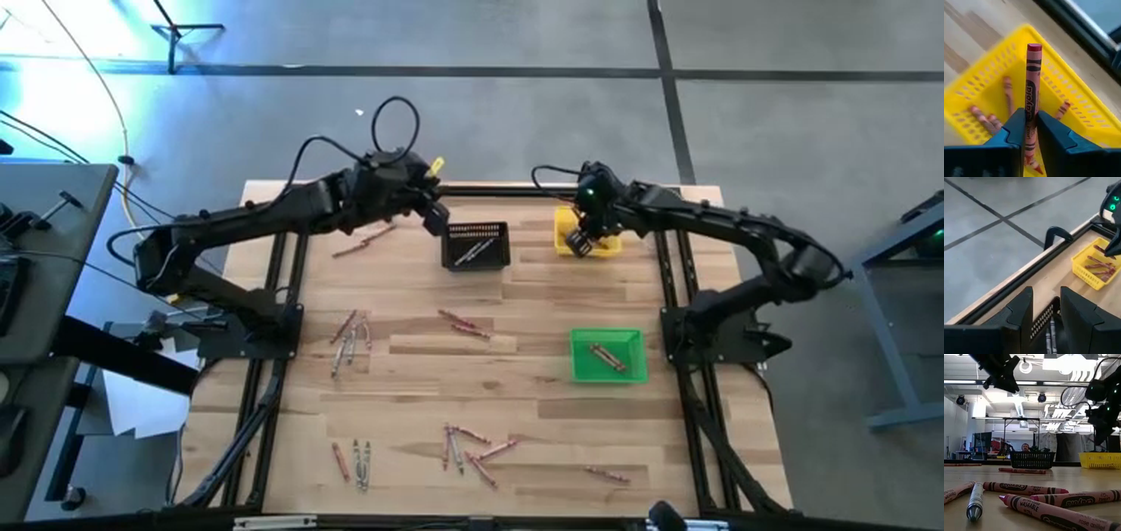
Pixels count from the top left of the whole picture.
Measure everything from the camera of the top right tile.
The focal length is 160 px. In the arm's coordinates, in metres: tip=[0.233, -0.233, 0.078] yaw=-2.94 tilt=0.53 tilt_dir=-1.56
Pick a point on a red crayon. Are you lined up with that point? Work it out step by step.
Red crayon: at (1031, 80)
Spot straight below the gripper: (1020, 115)
Gap right in the image ~ -0.006 m (measured in the arm's xy plane; from this camera angle, the point appears right of the landing spot)
Gap up in the image ~ 0.020 m
Image right, in the arm's axes = (cos(yaw), sin(yaw)) = (cos(-2.94), sin(-2.94)) = (-0.980, -0.200)
Image up, in the arm's axes = (-sin(yaw), cos(yaw)) = (0.200, -0.980)
Move = gap right * image right + gap up * image up = -0.006 * (-0.980, -0.200) + 0.020 * (0.200, -0.980) = (0.010, -0.018) m
New position = tip + move = (0.233, -0.233) + (0.010, -0.018) = (0.243, -0.251) m
Distance to move = sqrt(0.010**2 + (-0.018)**2) = 0.021 m
Lined up (within 0.02 m)? 0.021 >= 0.02, so no
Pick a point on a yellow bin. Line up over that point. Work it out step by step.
Yellow bin: at (1071, 106)
Spot straight below the gripper: (1020, 115)
Gap right in the image ~ 0.060 m
Gap up in the image ~ 0.011 m
Image right, in the arm's axes = (cos(yaw), sin(yaw)) = (cos(-2.94), sin(-2.94)) = (-0.980, -0.200)
Image up, in the arm's axes = (-sin(yaw), cos(yaw)) = (0.200, -0.980)
Move = gap right * image right + gap up * image up = 0.060 * (-0.980, -0.200) + 0.011 * (0.200, -0.980) = (-0.057, -0.023) m
New position = tip + move = (0.233, -0.233) + (-0.057, -0.023) = (0.176, -0.256) m
Distance to move = sqrt((-0.057)**2 + (-0.023)**2) = 0.061 m
Already lined up (within 0.02 m)? 0.061 >= 0.02, so no
